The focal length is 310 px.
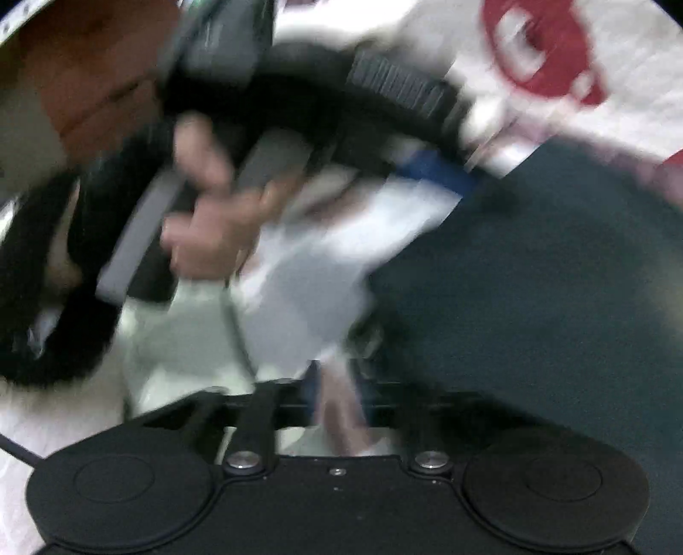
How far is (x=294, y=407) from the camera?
9.0cm

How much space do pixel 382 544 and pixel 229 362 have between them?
9.54 inches

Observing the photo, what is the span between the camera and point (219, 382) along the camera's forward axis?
0.24 m

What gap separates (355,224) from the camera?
1.144ft

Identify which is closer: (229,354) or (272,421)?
(272,421)

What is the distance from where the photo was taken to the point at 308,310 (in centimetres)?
27.7

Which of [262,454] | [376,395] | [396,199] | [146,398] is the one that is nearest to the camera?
[262,454]

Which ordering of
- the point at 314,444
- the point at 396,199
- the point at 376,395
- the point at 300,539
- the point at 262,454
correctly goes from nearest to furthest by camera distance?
the point at 300,539 < the point at 262,454 < the point at 376,395 < the point at 314,444 < the point at 396,199

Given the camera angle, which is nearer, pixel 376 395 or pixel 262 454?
pixel 262 454

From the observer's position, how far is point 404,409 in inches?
3.17

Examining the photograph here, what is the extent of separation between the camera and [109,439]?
2.05 inches

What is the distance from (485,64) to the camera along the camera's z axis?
0.40m

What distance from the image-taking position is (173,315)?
318mm

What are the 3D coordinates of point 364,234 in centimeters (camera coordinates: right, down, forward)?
(2.9, -6.3, 33.4)

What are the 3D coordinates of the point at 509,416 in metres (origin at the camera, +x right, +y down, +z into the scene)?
(0.047, 0.033, 0.071)

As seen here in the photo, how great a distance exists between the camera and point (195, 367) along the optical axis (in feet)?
0.85

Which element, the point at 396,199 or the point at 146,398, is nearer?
the point at 146,398

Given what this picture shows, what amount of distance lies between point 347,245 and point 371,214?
0.189 ft

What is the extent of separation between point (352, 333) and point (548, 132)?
1.418 ft

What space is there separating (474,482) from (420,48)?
44.2cm

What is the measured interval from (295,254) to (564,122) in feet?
1.44

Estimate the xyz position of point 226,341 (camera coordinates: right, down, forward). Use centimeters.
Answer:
(-10.1, 4.4, 27.3)

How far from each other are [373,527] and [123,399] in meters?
0.32
